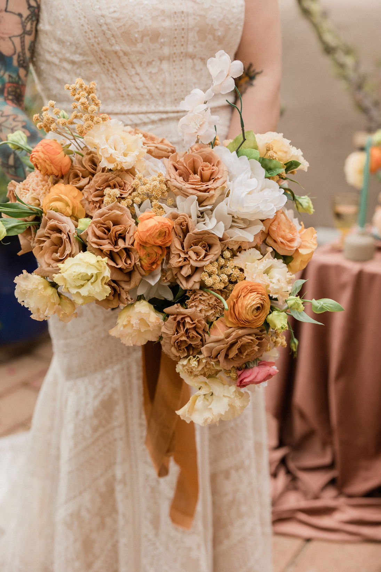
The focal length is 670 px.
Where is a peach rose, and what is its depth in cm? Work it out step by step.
Location: (197, 175)
Edges: (167, 169), (225, 182)
Size in the image = √((225 - 167)² + (182 - 169)²) = 59 px
Actual size ≈ 7.5 cm
Depth = focal length × actual size / size in the image = 670 × 7.5 / 59 = 85.2 cm
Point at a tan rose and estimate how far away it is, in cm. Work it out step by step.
Location: (113, 238)
Edges: (105, 206), (119, 275)
Size in the image = √((119 - 105)² + (275 - 206)²) = 70 px
Actual size ≈ 8.5 cm
Depth = focal length × actual size / size in the image = 670 × 8.5 / 70 = 81.4 cm
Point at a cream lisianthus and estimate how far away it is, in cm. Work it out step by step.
Location: (214, 402)
Edges: (177, 413), (247, 393)
Size in the image = √((247 - 177)² + (413 - 393)²) = 73 px
Actual size ≈ 9.1 cm
Depth = focal length × actual size / size in the image = 670 × 9.1 / 73 = 83.5 cm
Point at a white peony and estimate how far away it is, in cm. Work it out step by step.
Location: (249, 188)
Edges: (219, 145), (270, 218)
Size in the image = √((270 - 219)² + (218 - 145)²) = 89 px
Actual size ≈ 11.0 cm
Depth = focal length × actual size / size in the image = 670 × 11.0 / 89 = 82.8 cm
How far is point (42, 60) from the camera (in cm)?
117.0
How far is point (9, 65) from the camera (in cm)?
110.5
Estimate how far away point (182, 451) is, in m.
1.123
